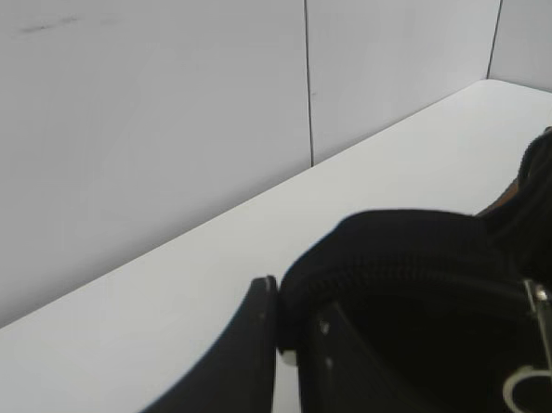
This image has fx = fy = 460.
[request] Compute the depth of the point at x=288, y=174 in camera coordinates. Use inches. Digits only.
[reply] 21.8
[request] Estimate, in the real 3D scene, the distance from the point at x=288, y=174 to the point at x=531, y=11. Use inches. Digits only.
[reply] 17.9
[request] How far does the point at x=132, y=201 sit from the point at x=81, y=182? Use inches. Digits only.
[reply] 2.1
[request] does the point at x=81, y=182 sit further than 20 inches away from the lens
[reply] no
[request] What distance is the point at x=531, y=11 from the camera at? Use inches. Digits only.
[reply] 26.4
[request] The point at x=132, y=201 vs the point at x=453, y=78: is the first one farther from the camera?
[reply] no
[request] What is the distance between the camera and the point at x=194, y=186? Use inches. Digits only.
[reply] 18.5
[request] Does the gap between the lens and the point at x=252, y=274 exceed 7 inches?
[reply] yes
